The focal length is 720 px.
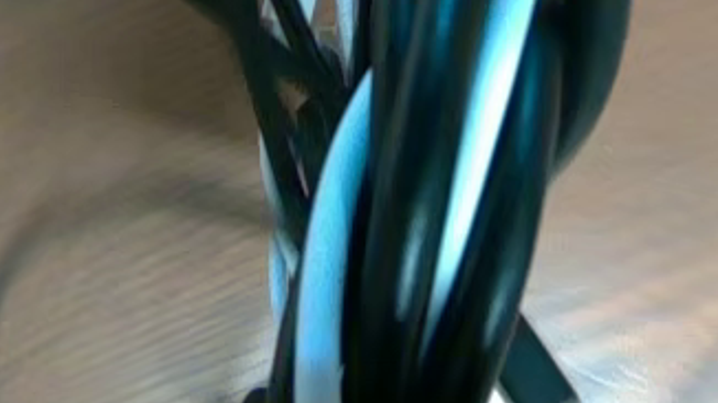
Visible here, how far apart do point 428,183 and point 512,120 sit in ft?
0.034

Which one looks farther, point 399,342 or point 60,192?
point 60,192

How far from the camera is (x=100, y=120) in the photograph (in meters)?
0.221

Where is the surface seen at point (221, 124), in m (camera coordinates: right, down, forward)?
(-0.044, -0.024, 0.223)

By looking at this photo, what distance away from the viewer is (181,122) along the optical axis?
0.729ft

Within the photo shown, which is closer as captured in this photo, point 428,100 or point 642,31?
point 428,100

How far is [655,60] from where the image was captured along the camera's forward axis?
0.754 ft

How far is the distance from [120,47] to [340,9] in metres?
0.070

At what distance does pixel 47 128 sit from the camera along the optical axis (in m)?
0.220

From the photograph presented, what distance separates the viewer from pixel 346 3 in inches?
8.68

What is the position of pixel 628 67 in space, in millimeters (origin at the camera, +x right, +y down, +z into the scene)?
(86, -43, 229)

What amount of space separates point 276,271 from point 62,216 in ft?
0.227

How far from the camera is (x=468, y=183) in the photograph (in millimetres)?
68

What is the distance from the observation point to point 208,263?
0.736 feet

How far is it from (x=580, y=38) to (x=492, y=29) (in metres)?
0.011

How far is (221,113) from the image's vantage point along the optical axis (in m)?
0.223

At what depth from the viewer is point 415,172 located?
67mm

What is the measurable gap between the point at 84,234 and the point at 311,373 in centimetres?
17.6

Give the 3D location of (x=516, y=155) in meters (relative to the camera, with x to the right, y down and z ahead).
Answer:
(0.015, -0.004, 0.068)

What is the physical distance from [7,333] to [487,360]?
0.646 feet

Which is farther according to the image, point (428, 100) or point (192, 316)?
point (192, 316)
